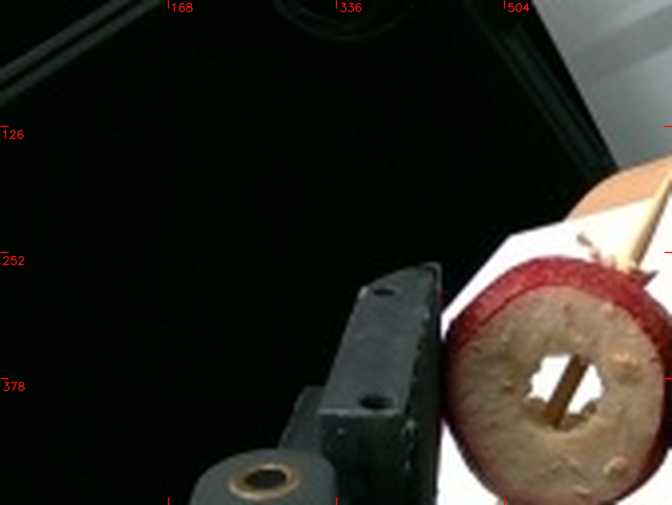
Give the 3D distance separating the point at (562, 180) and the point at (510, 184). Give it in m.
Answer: 0.11
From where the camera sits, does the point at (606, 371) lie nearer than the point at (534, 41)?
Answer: yes
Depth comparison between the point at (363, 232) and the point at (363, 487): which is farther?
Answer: point at (363, 232)
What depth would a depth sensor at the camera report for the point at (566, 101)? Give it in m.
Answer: 1.55
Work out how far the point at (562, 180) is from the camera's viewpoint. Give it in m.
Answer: 1.58
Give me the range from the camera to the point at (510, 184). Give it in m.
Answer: 1.66
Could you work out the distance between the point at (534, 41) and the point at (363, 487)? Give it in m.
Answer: 1.61
